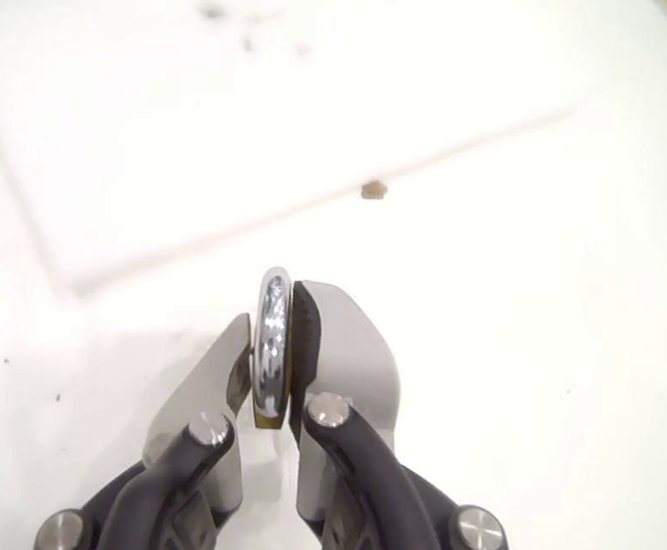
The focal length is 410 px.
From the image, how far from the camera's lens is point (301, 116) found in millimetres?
206

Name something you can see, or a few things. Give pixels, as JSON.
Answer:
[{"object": "chrome shackle", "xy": [272, 341]}]

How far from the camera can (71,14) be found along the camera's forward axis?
0.607ft

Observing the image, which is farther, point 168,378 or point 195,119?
point 195,119

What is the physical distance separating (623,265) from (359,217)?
0.519ft

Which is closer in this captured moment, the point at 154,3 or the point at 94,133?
the point at 94,133

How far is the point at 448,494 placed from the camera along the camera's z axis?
16.4 centimetres

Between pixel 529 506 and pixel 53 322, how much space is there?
0.683ft

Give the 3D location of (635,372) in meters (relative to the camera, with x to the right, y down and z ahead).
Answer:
(0.155, 0.050, 0.219)

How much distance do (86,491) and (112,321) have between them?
61mm

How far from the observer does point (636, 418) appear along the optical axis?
21.0 centimetres

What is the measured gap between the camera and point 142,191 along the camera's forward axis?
16.5cm

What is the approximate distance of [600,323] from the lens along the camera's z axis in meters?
0.223

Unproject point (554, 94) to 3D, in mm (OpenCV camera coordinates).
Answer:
(135, -111, 278)

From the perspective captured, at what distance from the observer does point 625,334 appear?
0.226m

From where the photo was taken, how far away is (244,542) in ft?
0.436

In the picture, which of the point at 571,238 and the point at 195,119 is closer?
the point at 195,119

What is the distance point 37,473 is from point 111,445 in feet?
0.082
